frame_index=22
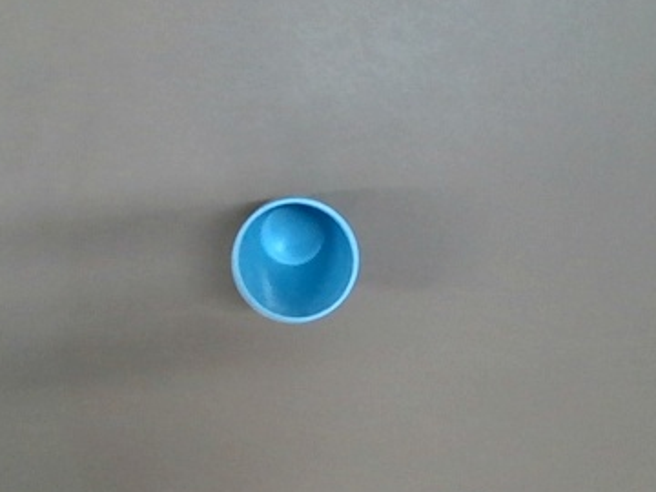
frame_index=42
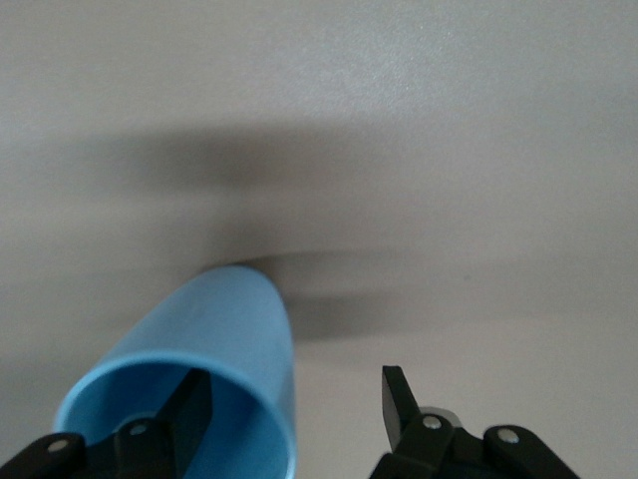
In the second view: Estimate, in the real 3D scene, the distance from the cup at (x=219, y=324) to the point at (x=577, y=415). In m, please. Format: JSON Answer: {"result_m": 0.253}
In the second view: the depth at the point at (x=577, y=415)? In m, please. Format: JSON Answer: {"result_m": 0.254}
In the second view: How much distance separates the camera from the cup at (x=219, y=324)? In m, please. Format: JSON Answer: {"result_m": 0.136}
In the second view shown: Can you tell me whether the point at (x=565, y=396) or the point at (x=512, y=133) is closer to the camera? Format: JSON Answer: {"result": "point at (x=512, y=133)"}
